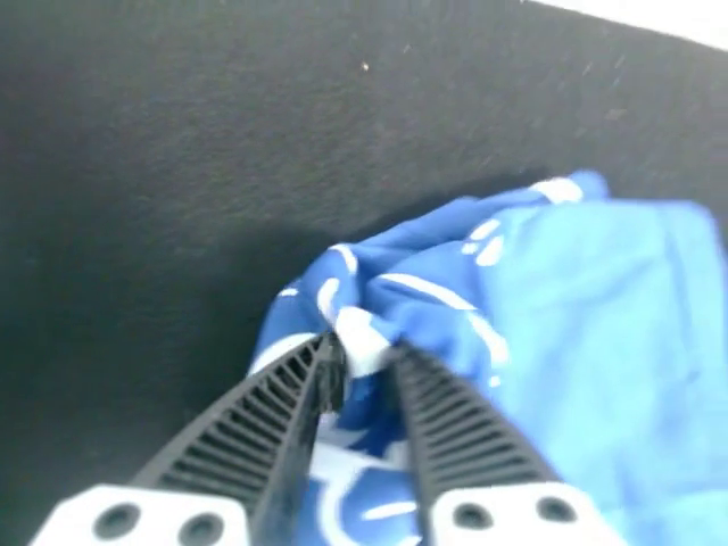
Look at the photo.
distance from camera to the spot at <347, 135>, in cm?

Close to 18.6 cm.

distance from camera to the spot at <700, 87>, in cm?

Close to 22.9 cm.

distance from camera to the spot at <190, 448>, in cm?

Close to 9.0 cm.

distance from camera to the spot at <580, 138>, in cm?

Close to 20.8 cm.

